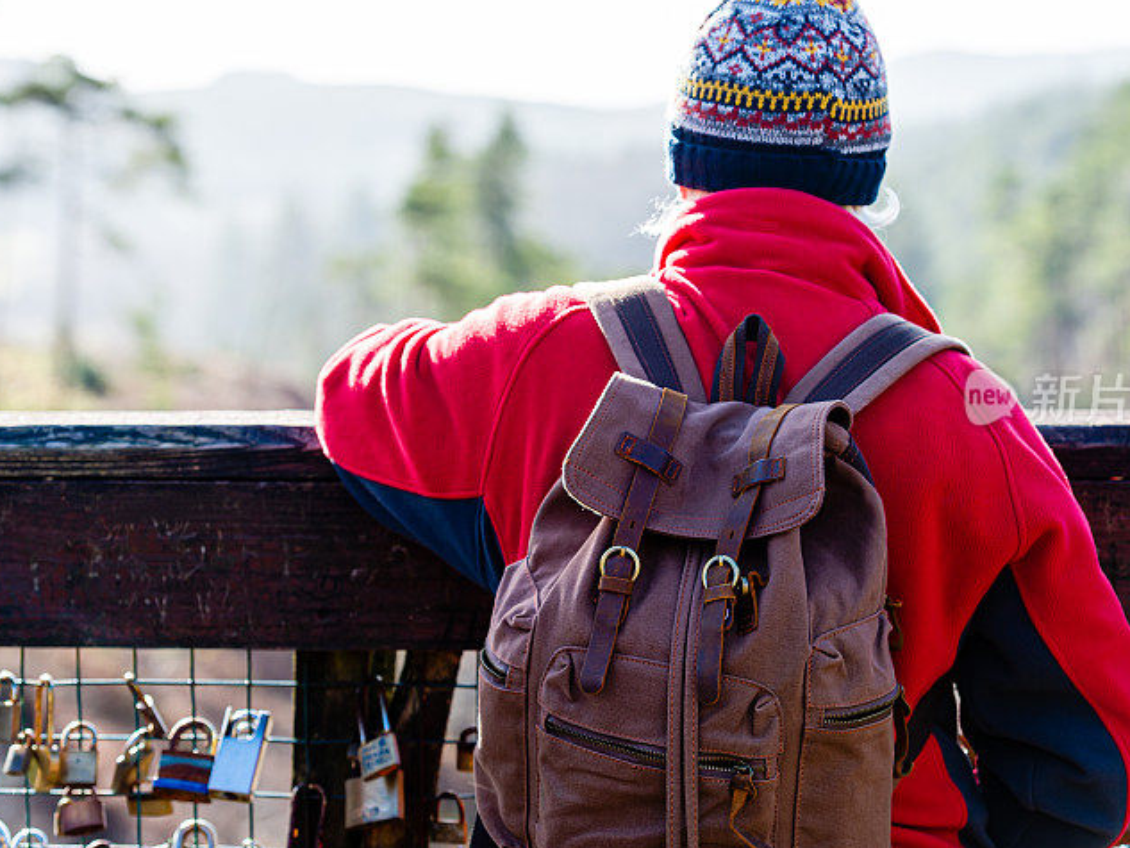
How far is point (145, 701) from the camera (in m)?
2.13
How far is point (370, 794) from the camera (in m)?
2.13
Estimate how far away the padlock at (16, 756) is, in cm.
218.0
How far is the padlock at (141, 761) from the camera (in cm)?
216.0
